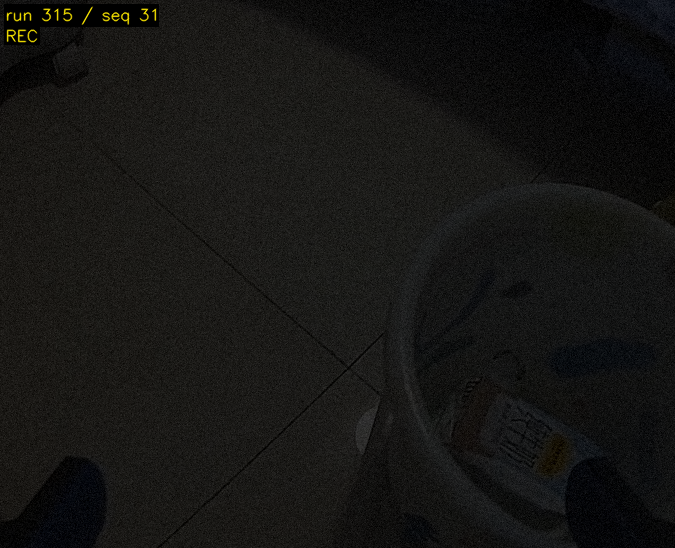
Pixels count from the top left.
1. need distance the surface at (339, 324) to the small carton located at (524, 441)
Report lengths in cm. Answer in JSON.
{"answer_cm": 28.5}
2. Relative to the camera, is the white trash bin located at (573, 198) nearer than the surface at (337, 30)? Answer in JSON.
{"answer": true}
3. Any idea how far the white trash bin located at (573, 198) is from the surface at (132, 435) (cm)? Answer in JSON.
{"answer_cm": 43.8}
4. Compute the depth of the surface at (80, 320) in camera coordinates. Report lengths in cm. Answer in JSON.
{"answer_cm": 56.2}
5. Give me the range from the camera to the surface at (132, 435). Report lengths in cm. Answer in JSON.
{"answer_cm": 49.4}
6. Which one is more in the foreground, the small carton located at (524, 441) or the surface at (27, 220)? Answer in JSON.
{"answer": "small carton located at (524, 441)"}
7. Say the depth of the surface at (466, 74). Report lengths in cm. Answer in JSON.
{"answer_cm": 81.0}
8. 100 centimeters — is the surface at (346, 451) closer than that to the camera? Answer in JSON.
{"answer": true}
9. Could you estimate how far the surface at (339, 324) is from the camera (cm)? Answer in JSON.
{"answer_cm": 56.7}
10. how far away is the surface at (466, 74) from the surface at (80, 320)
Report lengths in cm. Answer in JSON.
{"answer_cm": 65.1}
